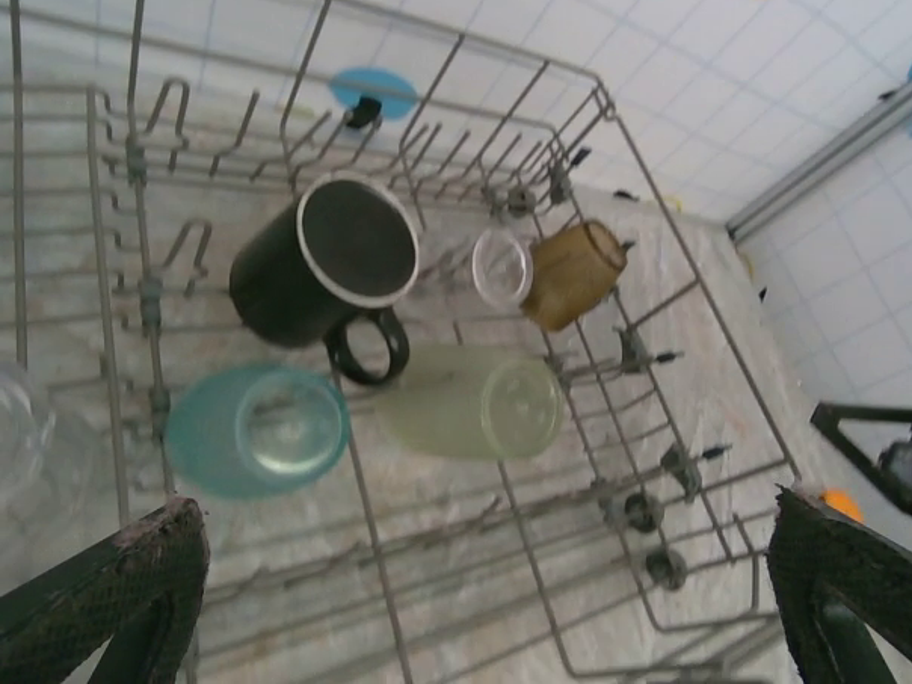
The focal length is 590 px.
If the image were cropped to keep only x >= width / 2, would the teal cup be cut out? yes
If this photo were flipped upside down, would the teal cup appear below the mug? no
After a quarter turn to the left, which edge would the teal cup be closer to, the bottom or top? bottom
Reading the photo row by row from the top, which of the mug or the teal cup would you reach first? the mug
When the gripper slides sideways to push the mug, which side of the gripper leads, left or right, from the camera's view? left
